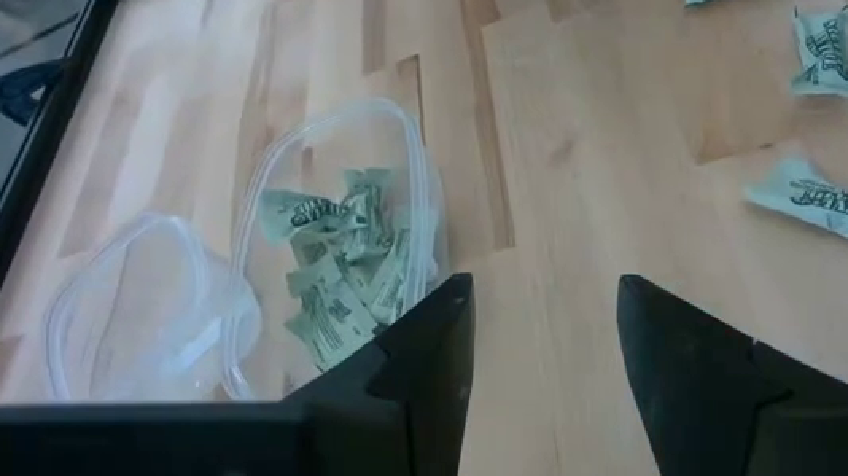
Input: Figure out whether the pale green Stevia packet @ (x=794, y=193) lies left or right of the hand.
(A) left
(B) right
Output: B
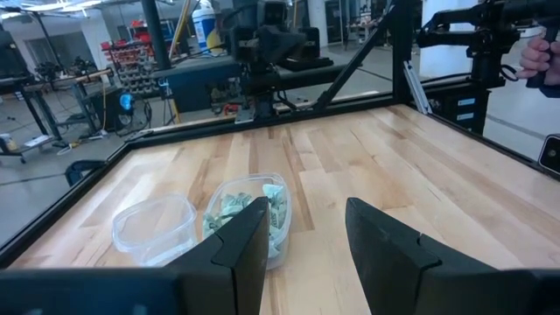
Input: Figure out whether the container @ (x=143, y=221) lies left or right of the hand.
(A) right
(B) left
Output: B
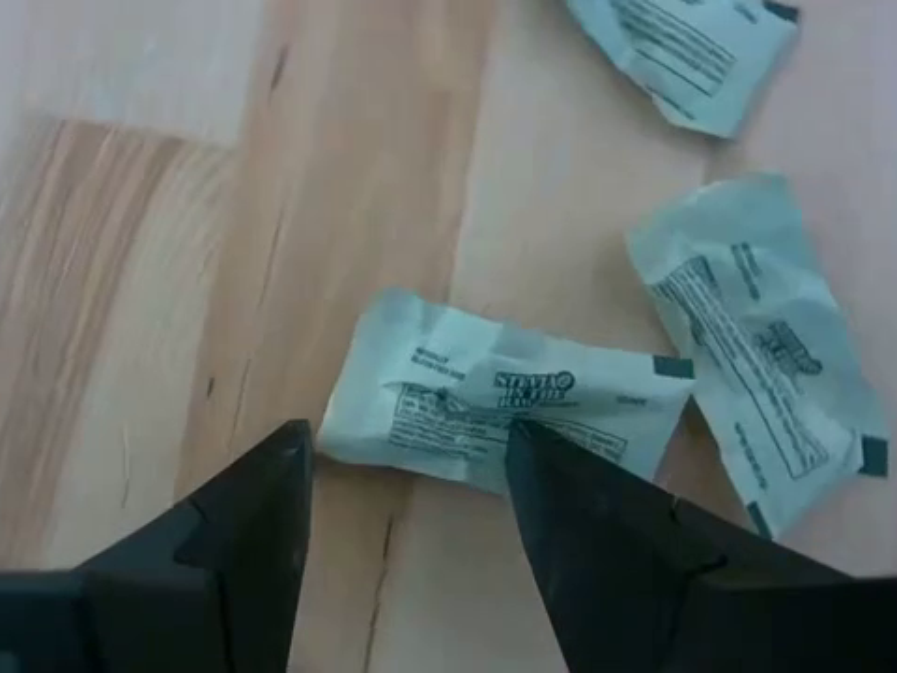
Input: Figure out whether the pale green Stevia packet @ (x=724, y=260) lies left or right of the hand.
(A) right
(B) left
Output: A
